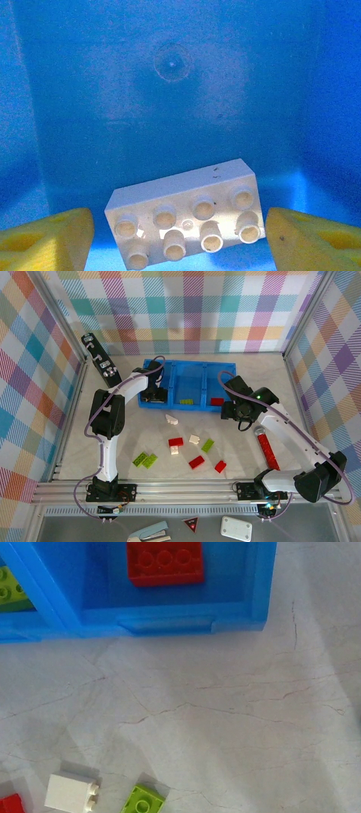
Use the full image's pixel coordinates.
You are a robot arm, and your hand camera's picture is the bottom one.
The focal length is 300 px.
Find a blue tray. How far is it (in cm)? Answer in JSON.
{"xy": [232, 619], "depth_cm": 22.2}
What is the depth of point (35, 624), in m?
0.23
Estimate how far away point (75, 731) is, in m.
0.29
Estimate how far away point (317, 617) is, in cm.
27.5
